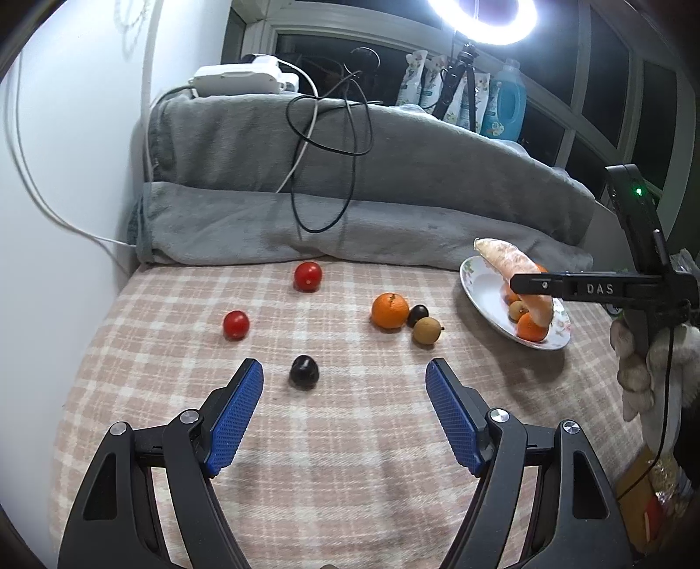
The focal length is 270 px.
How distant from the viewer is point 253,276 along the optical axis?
300 mm

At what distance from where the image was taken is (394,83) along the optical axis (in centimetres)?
61.1

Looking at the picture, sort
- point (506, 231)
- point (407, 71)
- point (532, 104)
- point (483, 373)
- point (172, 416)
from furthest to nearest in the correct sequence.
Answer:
point (532, 104)
point (407, 71)
point (506, 231)
point (483, 373)
point (172, 416)

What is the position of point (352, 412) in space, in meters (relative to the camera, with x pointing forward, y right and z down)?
(0.193, 0.006, 0.094)

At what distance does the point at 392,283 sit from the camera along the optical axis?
33.1 cm

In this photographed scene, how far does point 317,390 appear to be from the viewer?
20.4 cm

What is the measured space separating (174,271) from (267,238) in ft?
0.41

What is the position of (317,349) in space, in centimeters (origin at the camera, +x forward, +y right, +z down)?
(23.7, -2.4, 5.3)

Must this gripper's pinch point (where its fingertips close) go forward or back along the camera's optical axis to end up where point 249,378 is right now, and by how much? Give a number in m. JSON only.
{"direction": "back", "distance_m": 0.029}

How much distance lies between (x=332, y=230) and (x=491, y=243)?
18.4 cm

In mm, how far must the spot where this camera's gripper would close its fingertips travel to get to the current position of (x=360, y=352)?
114

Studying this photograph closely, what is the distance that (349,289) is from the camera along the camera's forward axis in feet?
1.01

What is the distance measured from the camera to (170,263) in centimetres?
28.9

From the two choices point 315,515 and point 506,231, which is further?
point 506,231

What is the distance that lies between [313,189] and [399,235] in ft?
0.43

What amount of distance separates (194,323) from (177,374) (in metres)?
0.06

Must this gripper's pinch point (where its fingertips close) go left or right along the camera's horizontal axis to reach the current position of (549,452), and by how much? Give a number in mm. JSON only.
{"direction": "right", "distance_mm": 64}

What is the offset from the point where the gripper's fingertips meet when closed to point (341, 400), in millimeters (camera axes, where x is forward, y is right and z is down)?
(69, -2, 52)

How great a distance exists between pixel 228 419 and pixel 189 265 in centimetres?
28.1

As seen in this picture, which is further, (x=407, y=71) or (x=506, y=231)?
(x=407, y=71)

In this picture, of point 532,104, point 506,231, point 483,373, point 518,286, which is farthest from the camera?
point 532,104

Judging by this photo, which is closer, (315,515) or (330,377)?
(315,515)

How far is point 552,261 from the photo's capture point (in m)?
0.40

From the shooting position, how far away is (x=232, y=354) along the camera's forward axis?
0.703 feet

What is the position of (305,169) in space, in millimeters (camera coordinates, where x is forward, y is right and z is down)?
(323, -52, -157)

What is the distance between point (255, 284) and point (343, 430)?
7.24 inches

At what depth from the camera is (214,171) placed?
0.30 metres
